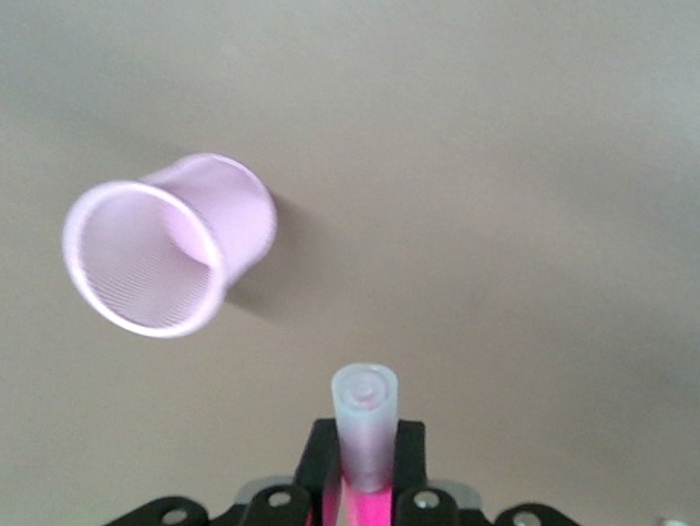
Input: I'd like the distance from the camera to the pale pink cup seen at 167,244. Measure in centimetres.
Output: 42.2 centimetres, roughly.
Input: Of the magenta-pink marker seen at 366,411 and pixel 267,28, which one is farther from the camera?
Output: I'd go with pixel 267,28.
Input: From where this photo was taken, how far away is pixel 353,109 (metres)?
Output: 0.375 metres.
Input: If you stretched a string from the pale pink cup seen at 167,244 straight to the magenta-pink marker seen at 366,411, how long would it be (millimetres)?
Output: 316 millimetres or so.
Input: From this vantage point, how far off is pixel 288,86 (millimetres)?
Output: It's about 379 millimetres away.
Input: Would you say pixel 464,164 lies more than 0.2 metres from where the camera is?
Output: Yes.
